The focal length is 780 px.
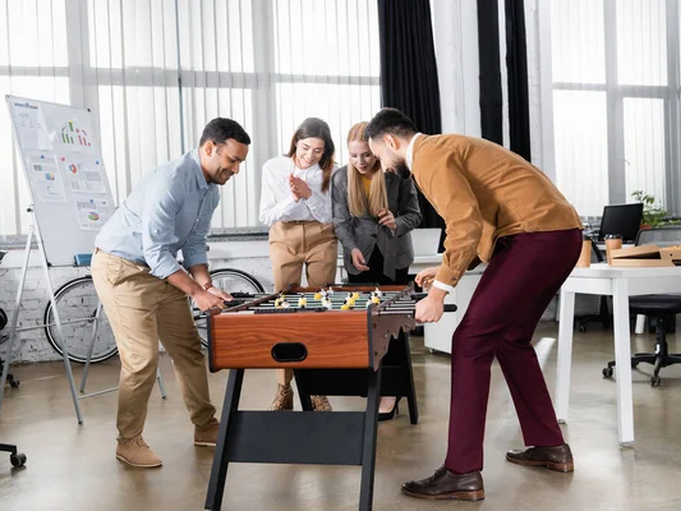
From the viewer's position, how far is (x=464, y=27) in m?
7.19

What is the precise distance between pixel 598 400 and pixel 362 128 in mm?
1951

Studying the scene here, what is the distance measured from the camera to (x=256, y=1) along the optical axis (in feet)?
21.4

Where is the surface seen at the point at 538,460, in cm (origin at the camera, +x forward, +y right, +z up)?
(308, 78, -81)

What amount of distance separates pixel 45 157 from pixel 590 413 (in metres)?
3.38

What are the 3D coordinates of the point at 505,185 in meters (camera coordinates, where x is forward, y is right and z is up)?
(2.79, 0.59, 0.25)

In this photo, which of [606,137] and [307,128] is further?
[606,137]

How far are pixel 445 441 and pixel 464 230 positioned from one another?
130 centimetres

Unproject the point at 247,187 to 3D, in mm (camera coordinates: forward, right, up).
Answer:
(6567, -787, 576)

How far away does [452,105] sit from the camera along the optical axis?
7.06 meters

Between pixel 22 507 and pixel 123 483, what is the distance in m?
0.39

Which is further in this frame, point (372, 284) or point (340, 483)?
point (372, 284)

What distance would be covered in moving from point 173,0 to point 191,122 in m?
0.98

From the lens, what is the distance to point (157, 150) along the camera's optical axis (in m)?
6.34

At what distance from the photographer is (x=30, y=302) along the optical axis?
609 centimetres

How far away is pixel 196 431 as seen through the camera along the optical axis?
11.7ft

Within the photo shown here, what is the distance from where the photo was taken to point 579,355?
557cm

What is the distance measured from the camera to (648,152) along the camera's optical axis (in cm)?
775

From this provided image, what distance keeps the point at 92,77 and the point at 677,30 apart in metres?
5.67

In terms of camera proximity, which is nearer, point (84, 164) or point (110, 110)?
point (84, 164)

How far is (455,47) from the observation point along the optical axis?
23.3 feet

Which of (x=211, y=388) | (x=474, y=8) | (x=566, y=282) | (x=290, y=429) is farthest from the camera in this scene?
(x=474, y=8)

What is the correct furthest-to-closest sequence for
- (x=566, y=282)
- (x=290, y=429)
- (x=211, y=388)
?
(x=211, y=388)
(x=566, y=282)
(x=290, y=429)
